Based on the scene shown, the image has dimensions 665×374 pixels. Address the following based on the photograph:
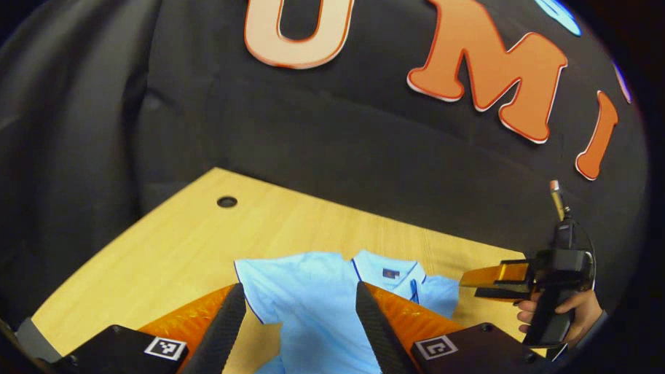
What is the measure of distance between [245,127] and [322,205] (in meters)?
0.324

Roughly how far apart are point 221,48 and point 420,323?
2.286 ft

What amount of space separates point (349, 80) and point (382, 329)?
48.7 cm

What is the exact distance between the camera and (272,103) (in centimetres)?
52.2

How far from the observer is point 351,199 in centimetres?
63.9

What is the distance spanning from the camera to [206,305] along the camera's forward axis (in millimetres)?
102

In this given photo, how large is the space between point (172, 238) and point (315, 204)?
1.266 feet

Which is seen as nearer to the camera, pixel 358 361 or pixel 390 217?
pixel 358 361

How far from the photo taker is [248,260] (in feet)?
1.367

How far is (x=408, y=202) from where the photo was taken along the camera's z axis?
0.599 metres

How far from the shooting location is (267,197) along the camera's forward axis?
62.7 centimetres

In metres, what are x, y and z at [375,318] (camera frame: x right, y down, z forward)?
(0.027, 0.082, 0.109)

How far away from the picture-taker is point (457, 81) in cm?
38.1

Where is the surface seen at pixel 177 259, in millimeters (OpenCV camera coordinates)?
(-307, 166, 371)

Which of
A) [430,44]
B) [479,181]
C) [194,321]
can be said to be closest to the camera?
[194,321]

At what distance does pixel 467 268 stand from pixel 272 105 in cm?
69.0

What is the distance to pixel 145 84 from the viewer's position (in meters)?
0.534

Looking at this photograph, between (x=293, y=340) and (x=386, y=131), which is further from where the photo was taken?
(x=386, y=131)

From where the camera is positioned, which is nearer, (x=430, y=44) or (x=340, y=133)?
(x=430, y=44)

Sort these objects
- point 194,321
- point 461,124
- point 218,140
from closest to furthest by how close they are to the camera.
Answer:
point 194,321 → point 461,124 → point 218,140

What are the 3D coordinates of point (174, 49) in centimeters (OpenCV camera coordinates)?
(-46.5, -49.4, 47.4)

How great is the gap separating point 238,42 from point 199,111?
10.49 inches

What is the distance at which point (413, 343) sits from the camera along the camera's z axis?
0.248 feet
